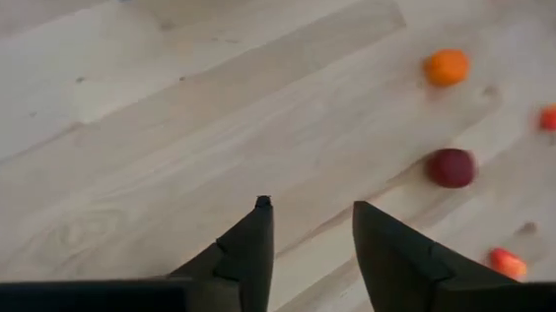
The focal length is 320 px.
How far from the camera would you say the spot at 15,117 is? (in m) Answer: 0.258 m.
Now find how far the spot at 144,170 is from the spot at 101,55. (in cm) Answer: 10.7 cm.
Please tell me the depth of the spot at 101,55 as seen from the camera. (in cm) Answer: 27.8 cm.
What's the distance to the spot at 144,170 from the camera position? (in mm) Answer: 280 mm.
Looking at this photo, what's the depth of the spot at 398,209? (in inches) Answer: 13.4 in.
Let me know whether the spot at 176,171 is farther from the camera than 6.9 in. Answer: Yes.
